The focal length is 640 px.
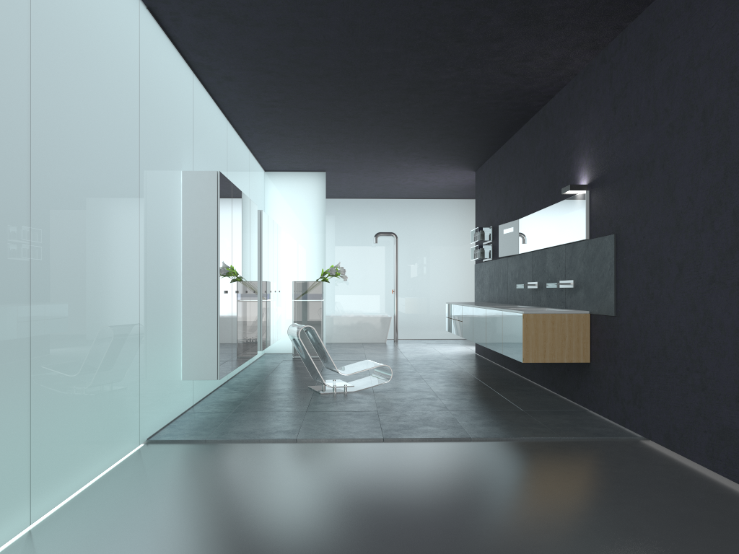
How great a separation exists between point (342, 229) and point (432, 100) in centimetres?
893

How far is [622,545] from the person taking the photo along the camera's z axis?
10.9ft

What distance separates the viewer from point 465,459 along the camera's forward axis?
503 centimetres

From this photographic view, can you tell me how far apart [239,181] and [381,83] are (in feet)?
11.6

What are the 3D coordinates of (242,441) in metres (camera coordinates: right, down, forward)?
(-1.11, 1.32, 5.62)

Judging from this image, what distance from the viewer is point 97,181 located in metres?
4.50

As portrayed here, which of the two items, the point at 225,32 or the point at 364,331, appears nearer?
the point at 225,32

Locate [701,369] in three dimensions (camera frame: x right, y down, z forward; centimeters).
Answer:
(246, 58, 473)

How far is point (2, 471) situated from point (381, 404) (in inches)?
179

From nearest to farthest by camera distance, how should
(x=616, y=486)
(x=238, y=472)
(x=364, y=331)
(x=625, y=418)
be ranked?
1. (x=616, y=486)
2. (x=238, y=472)
3. (x=625, y=418)
4. (x=364, y=331)

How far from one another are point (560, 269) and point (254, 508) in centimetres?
526

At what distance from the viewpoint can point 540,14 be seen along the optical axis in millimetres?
5753

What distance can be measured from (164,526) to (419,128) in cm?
753

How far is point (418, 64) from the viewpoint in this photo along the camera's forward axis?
7019mm

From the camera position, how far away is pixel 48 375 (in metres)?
3.78

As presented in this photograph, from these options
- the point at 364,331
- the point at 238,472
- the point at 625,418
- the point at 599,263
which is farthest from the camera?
the point at 364,331

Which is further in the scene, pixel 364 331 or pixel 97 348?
pixel 364 331

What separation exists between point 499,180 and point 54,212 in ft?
28.0

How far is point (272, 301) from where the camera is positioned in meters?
11.3

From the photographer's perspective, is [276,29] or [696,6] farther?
[276,29]

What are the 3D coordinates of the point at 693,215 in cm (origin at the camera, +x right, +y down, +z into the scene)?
(246, -57, 485)

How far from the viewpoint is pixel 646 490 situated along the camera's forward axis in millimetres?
4228

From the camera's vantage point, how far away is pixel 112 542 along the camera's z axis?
337cm
